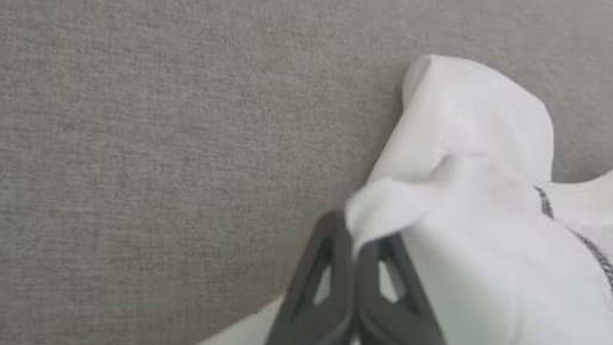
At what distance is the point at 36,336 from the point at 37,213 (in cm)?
3.3

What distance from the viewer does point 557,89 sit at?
306 mm

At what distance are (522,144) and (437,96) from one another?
46 mm

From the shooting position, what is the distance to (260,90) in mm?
214

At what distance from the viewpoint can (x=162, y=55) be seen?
202 millimetres

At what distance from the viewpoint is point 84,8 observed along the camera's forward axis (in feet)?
0.642

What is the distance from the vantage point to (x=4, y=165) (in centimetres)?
16.4

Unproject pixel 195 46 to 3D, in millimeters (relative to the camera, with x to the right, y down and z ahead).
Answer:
(-39, -44, 209)

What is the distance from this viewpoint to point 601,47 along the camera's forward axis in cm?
35.2

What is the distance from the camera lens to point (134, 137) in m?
0.184

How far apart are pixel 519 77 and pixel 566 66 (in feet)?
0.153

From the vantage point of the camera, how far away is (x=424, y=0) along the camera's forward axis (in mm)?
285

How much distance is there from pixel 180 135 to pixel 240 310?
5.9 centimetres

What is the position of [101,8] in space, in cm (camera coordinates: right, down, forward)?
(-6.8, -5.4, 19.9)

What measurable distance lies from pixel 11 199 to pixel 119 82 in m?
0.050

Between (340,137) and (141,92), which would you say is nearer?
(141,92)

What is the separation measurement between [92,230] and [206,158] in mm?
43

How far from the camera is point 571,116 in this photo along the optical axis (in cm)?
30.2

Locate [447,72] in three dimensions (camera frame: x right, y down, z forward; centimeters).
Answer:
(5.6, -4.0, 23.6)
